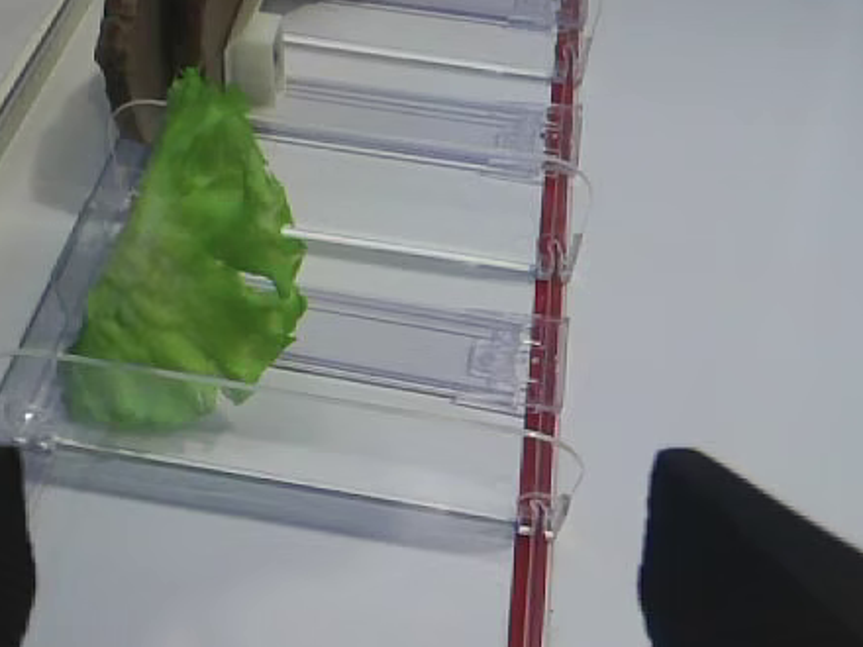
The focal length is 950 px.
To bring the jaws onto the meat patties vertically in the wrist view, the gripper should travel 0.043 meters up.
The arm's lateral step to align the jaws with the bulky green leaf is 0.047 meters left.
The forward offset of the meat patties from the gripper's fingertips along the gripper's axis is 0.247 meters.
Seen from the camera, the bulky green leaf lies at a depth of 0.290 meters.
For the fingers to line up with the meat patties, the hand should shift 0.068 meters left.
